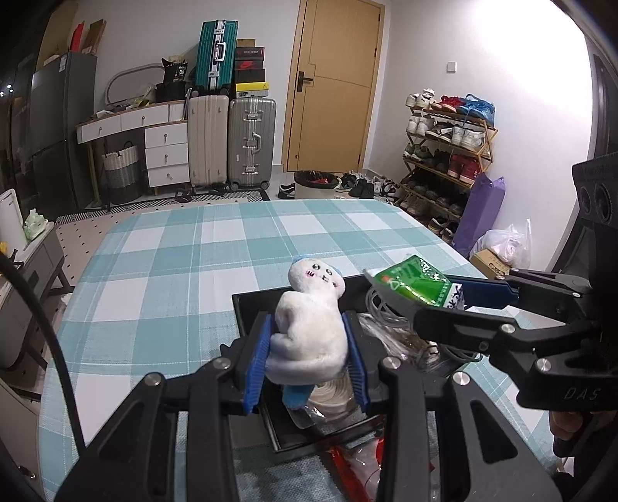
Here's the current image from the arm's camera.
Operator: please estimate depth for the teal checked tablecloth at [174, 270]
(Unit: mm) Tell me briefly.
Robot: The z-distance from the camera to the teal checked tablecloth at [174, 270] is 291 mm.
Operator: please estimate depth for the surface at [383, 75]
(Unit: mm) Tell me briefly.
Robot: The z-distance from the camera to the surface at [383, 75] is 1899 mm.
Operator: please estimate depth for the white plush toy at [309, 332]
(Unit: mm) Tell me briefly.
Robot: The z-distance from the camera to the white plush toy at [309, 332] is 97 mm.
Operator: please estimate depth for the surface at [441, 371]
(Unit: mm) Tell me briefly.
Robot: The z-distance from the camera to the surface at [441, 371] is 137 mm.
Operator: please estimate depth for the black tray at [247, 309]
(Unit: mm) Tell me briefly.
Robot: The z-distance from the camera to the black tray at [247, 309] is 180 mm.
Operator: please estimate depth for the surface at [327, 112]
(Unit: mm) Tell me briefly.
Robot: The z-distance from the camera to the surface at [327, 112] is 2060 mm.
